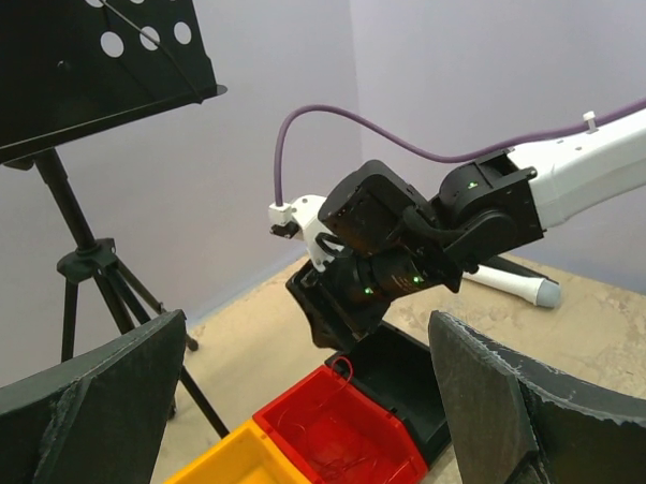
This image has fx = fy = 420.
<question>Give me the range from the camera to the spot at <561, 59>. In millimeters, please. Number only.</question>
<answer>687</answer>
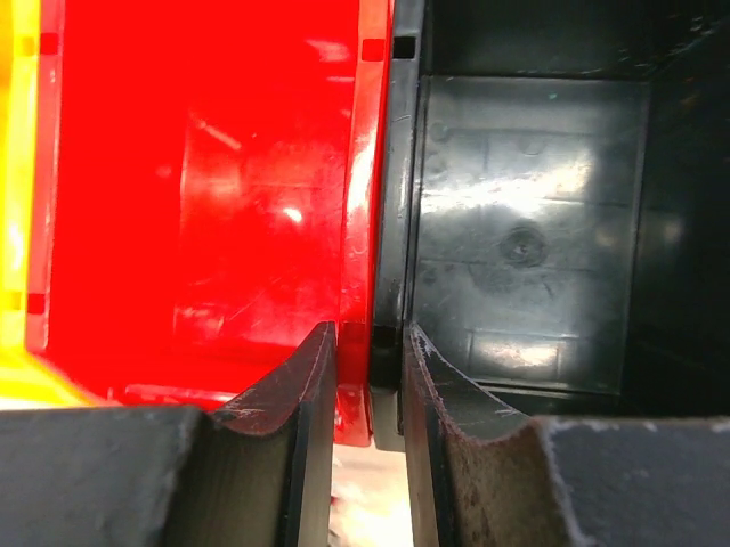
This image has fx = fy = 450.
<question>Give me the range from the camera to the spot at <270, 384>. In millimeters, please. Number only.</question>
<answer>92</answer>
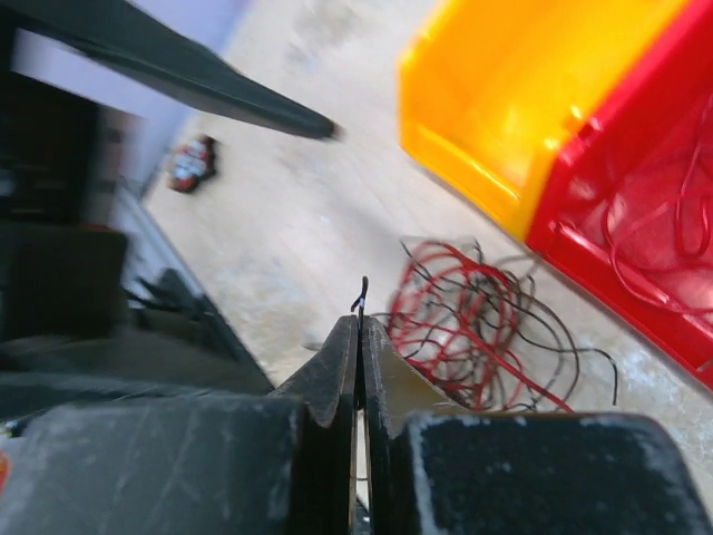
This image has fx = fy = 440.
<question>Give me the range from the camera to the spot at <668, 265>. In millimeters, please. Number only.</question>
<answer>238</answer>
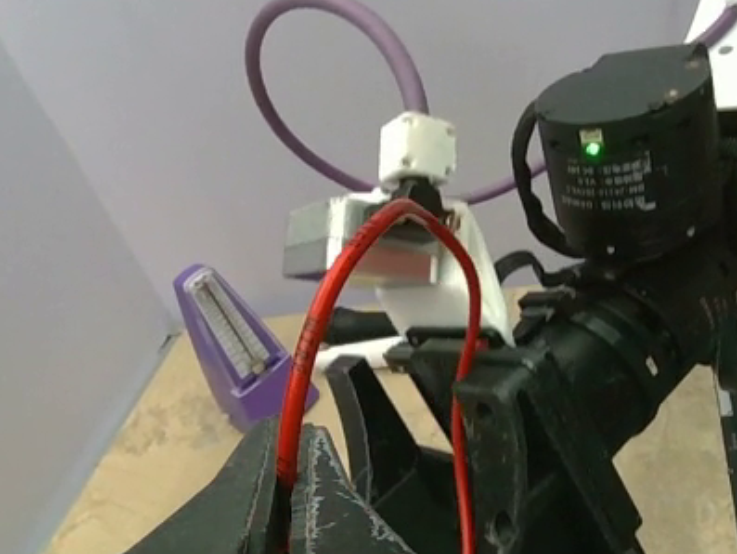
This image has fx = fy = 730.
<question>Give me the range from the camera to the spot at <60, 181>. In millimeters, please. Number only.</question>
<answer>950</answer>
